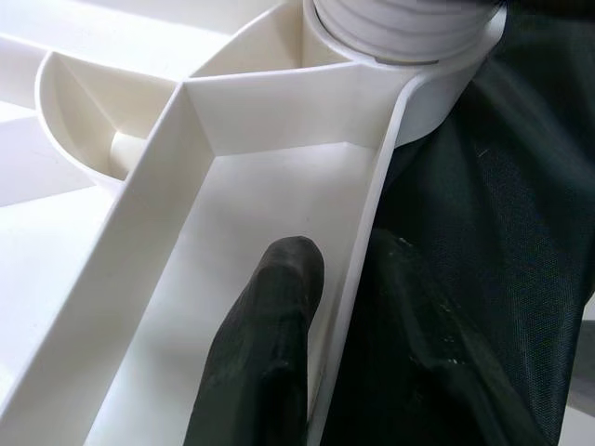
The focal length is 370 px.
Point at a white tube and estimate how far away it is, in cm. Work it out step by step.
Pixel: (410, 32)
Opposite edges: (329, 31), (481, 31)
Apparent span = 481 - 329 = 152 px
Real span ≈ 4.2 cm
Depth = focal length · real span / apparent span = 370 · 4.2 / 152 = 10.2 cm
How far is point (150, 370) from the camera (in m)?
0.108
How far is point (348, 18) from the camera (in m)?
0.101
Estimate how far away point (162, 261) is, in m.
0.119
